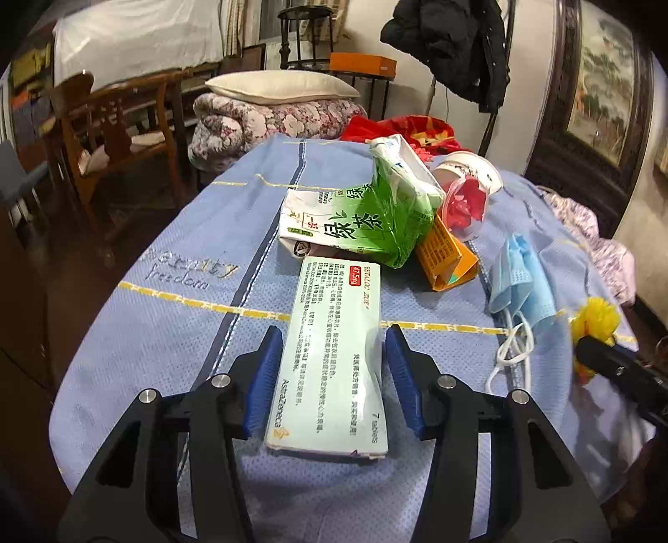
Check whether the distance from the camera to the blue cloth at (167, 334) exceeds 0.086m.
Yes

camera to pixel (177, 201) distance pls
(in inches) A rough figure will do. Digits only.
37

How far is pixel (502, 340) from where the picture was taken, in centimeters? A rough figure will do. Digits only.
13

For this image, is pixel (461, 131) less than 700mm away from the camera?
No

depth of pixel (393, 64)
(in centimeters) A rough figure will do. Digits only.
111

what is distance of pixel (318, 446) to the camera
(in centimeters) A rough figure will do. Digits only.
8

